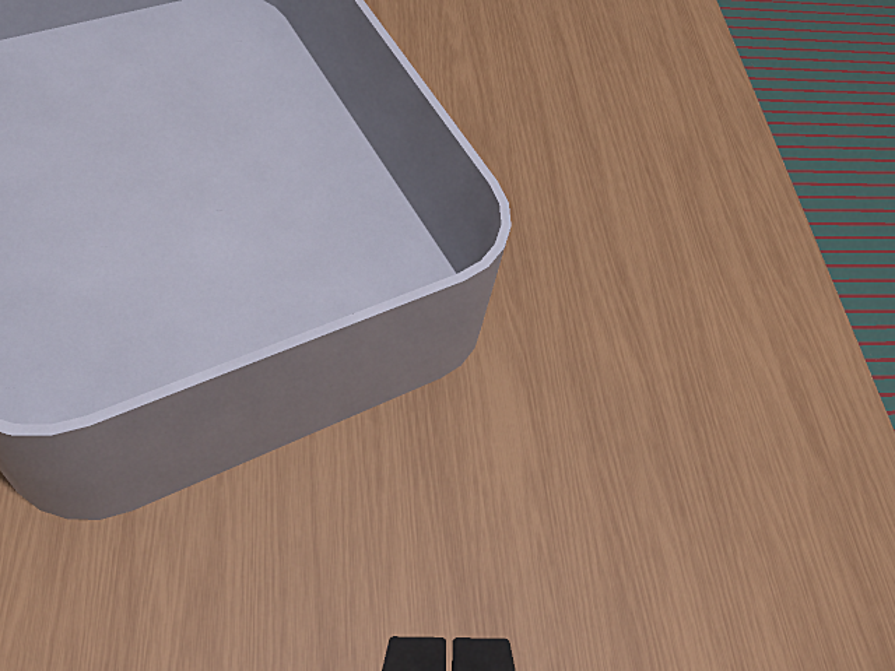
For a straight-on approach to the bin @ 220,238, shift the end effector 10.5 centimeters left and 3.5 centimeters up.
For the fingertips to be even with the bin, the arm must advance 28.6 centimeters.
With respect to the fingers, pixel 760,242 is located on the right.
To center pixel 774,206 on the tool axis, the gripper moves 16.5 centimeters right and 4.7 centimeters up.
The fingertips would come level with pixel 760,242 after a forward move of 33.3 centimeters.
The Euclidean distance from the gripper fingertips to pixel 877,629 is 28.4 centimeters.
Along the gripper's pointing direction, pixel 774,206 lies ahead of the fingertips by 35.2 centimeters.
